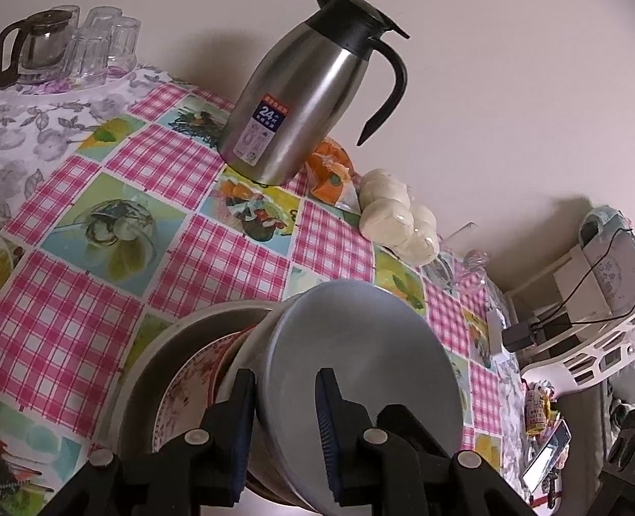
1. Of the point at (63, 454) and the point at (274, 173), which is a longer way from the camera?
The point at (274, 173)
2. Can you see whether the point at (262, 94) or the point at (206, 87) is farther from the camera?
The point at (206, 87)
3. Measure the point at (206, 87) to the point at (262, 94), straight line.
24.7 centimeters
